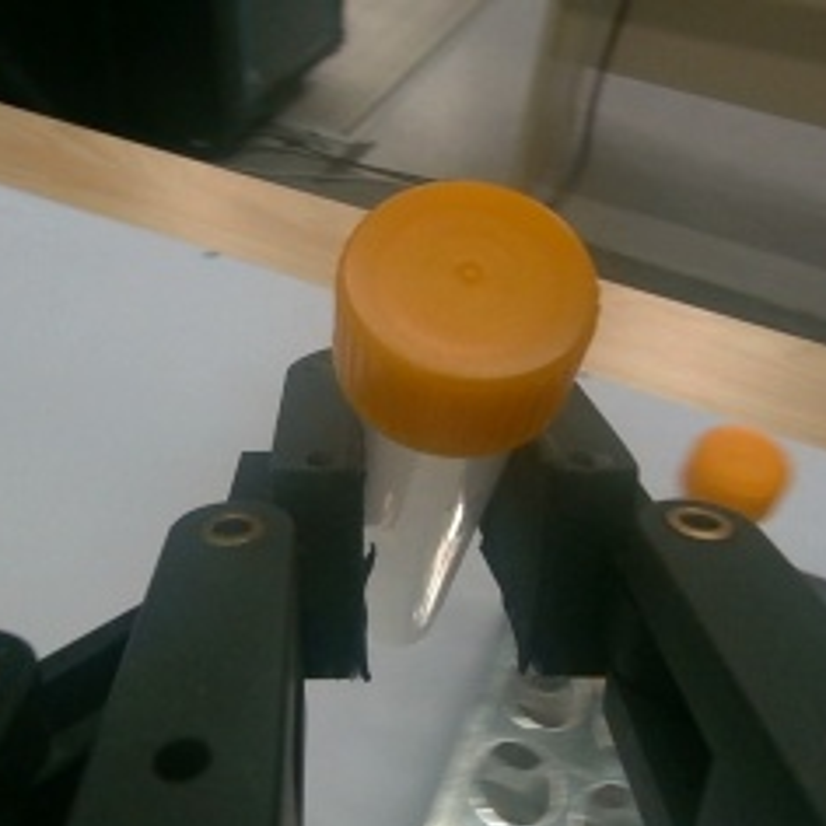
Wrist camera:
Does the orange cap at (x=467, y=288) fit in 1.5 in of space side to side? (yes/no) yes
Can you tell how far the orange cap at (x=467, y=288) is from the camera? 6.5 cm
